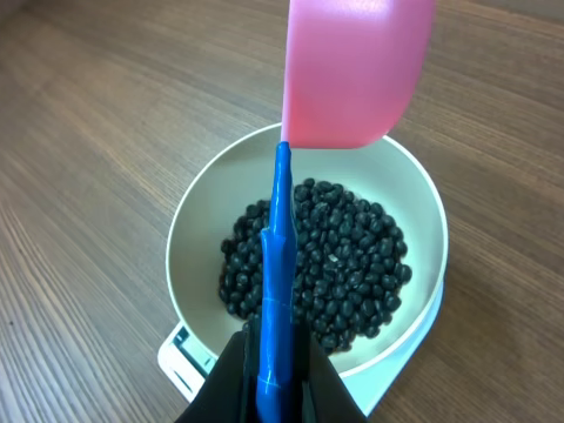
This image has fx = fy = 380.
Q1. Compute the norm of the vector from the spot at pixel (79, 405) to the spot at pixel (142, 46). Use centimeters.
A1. ~45.2 cm

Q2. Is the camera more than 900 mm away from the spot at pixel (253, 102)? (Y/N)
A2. N

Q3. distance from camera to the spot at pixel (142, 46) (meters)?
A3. ~0.531 m

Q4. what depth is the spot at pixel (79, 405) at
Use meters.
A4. ~0.321 m

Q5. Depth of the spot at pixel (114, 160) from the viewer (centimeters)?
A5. ~44.2 cm

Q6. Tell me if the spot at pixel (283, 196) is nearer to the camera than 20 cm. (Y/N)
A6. Y

